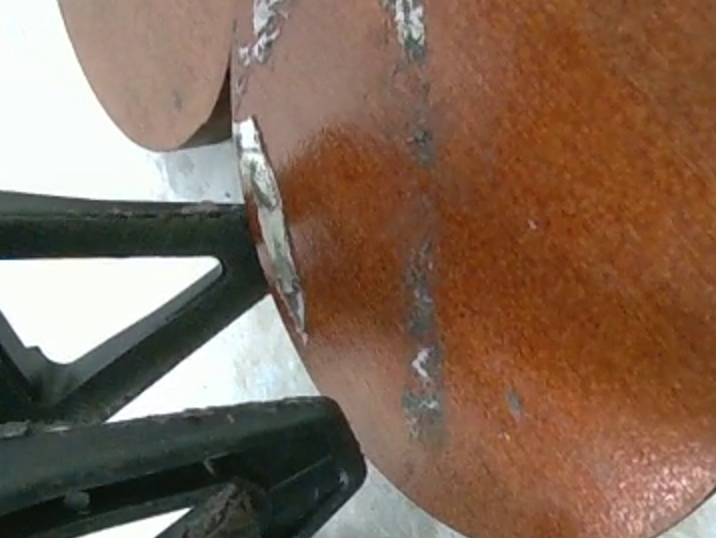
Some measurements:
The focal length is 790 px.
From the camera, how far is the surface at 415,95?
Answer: The surface at 415,95 appears at a camera distance of 105 millimetres.
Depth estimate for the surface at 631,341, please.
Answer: In this image, the depth of the surface at 631,341 is roughly 85 millimetres.
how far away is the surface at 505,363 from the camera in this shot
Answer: The distance between the camera and the surface at 505,363 comes out to 103 millimetres.
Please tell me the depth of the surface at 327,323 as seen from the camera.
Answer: The surface at 327,323 sits 140 millimetres from the camera.
